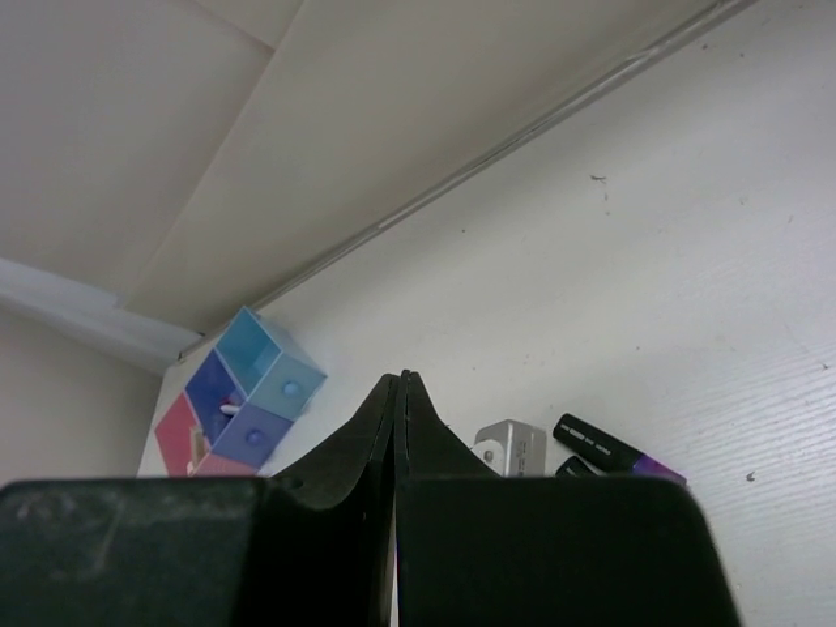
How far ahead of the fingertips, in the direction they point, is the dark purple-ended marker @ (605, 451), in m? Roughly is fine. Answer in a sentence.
Along where the gripper points, the separation between its tips and the dark purple-ended marker @ (605, 451) is 0.09 meters.
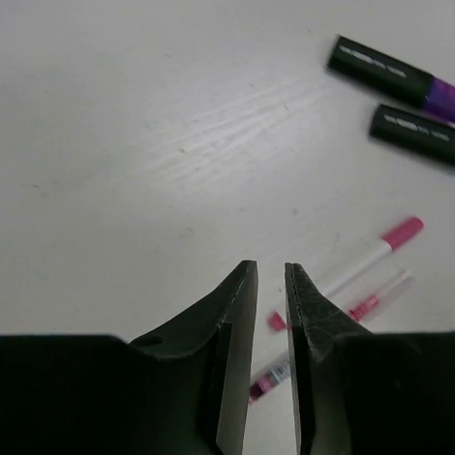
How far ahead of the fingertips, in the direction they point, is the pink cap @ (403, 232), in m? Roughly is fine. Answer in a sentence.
Along where the gripper points, the separation between its tips and the pink cap @ (403, 232) is 0.08 meters.
